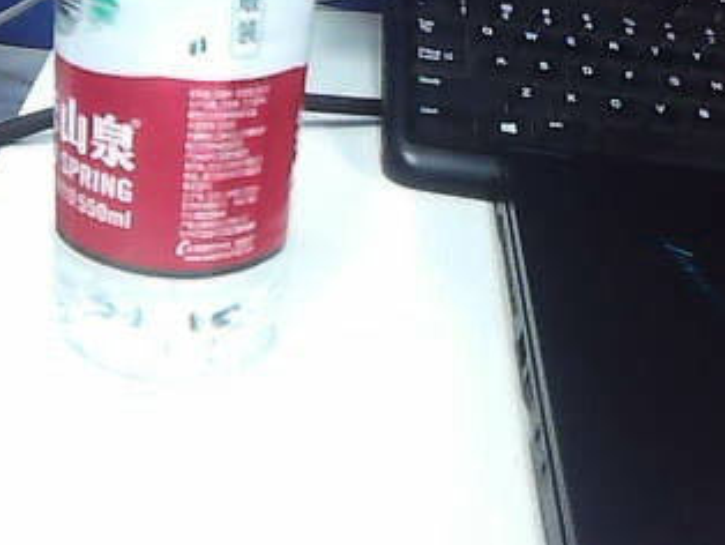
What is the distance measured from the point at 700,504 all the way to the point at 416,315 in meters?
0.104

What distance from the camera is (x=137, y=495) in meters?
0.245

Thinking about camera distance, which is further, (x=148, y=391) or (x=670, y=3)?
(x=670, y=3)

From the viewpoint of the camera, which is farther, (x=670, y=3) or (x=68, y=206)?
(x=670, y=3)

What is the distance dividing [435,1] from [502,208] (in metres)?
0.126

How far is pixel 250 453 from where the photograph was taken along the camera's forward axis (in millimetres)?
261

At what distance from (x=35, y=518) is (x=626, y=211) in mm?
226

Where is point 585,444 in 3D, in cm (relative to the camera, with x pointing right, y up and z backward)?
(5.5, -4.2, -26.2)

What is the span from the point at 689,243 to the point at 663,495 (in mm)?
129

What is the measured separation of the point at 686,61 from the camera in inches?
17.72

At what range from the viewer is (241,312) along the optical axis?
0.910 feet

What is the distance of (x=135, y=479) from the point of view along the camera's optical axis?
0.816 ft

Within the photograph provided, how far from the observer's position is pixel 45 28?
573mm

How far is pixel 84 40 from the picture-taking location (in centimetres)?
23.5

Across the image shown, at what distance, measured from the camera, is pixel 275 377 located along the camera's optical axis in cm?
28.7

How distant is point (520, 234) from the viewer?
34.7 cm

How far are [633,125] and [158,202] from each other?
0.761ft

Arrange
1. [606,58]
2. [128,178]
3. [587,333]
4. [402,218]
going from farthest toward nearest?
[606,58] → [402,218] → [587,333] → [128,178]

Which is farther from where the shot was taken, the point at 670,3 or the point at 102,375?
the point at 670,3

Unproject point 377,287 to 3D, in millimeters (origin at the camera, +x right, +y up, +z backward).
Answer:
(5, -5, -333)

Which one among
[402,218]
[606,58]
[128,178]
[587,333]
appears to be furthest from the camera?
[606,58]

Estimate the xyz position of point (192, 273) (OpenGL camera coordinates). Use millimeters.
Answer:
(-43, 0, -263)

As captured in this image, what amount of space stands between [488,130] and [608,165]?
0.047 meters
